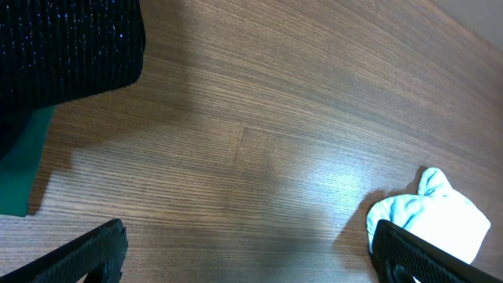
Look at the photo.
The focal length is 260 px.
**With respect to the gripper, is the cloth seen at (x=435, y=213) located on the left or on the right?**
Horizontally, the cloth seen at (x=435, y=213) is offset from the gripper to the right.

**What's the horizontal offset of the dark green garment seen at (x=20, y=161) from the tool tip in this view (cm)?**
The lateral move that lines the hand up with the dark green garment is 15.1 centimeters to the left.

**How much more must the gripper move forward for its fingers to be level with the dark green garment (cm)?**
The approach depth from the fingertips to the dark green garment is about 7.2 centimeters.

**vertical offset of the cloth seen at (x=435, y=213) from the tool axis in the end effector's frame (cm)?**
The up/down move of the end effector in its own frame that lines it up with the cloth seen at (x=435, y=213) is 15.6 centimeters down.

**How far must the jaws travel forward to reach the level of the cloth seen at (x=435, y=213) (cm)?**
In the pointing direction, the distance still to close between the jaws and the cloth seen at (x=435, y=213) is 18.5 centimeters.

